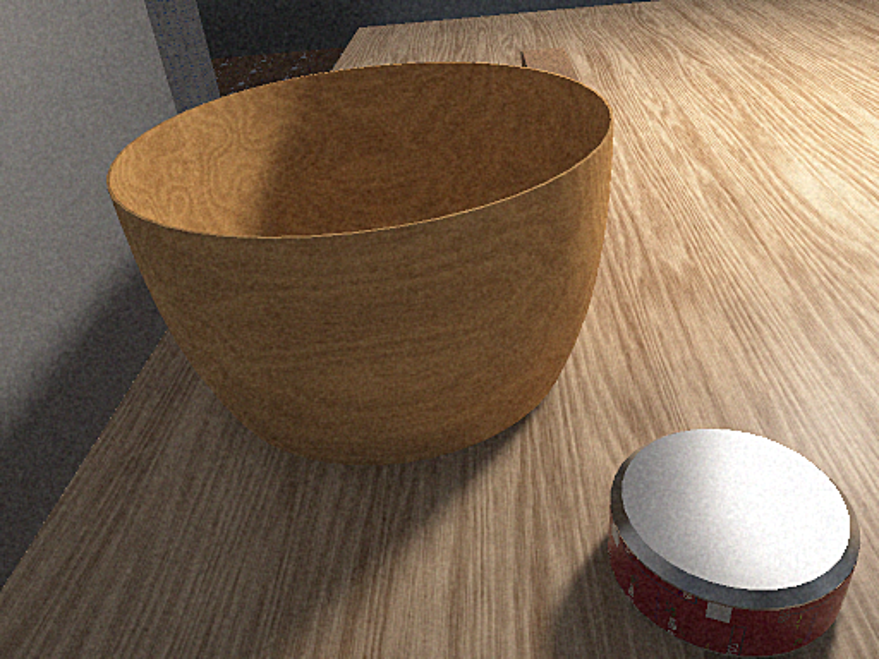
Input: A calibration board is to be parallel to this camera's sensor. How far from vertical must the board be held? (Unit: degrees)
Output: Roughly 33 deg
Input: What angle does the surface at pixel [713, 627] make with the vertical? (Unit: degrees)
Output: Roughly 0 deg
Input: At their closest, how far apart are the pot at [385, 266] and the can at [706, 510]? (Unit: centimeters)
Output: Roughly 6 cm
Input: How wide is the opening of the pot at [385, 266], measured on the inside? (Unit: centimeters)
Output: Roughly 24 cm
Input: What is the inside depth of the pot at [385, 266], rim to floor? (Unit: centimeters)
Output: Roughly 13 cm
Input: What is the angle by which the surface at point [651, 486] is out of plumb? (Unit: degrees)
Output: Roughly 90 deg
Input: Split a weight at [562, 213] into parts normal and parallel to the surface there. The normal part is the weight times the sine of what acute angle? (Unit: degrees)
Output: Roughly 1 deg
